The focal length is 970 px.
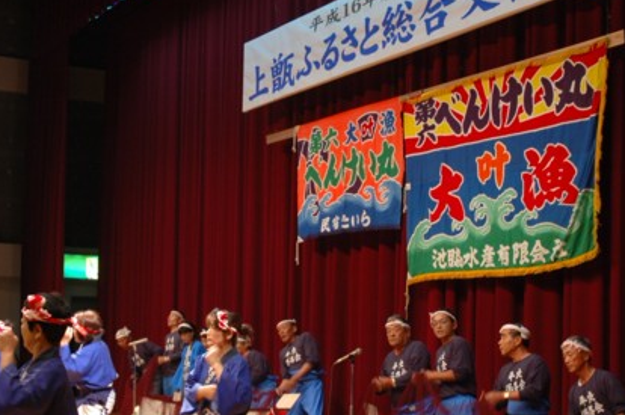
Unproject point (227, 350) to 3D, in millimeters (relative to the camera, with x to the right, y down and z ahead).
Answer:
(-519, 875, 5877)

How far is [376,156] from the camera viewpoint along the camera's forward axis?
9.48 m

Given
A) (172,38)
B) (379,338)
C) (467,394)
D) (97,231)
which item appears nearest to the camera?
(467,394)

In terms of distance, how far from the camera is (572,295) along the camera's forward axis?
745 cm

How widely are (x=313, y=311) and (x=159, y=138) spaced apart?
4.55 metres

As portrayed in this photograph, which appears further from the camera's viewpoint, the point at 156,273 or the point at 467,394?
the point at 156,273

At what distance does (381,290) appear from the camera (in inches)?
370

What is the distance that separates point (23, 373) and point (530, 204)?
487 centimetres

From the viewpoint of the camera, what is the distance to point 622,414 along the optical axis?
6.08 m

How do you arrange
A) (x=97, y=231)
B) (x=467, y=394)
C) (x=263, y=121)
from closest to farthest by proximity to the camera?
(x=467, y=394) → (x=263, y=121) → (x=97, y=231)

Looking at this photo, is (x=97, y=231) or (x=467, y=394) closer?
(x=467, y=394)

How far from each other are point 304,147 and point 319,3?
1.56 metres

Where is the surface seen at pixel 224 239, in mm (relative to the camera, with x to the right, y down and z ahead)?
(-1079, 387, 11830)

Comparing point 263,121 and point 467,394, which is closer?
point 467,394

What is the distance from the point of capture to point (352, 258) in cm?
982

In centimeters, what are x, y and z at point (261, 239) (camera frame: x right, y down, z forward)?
(-59, 37, 1126)

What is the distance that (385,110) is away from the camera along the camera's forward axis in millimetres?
9434

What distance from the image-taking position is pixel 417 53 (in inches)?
367

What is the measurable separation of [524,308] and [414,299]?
135 cm

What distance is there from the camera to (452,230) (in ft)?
27.8

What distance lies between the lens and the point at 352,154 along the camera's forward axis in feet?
32.1

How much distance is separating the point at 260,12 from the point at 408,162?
351 centimetres

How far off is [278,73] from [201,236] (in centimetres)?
271
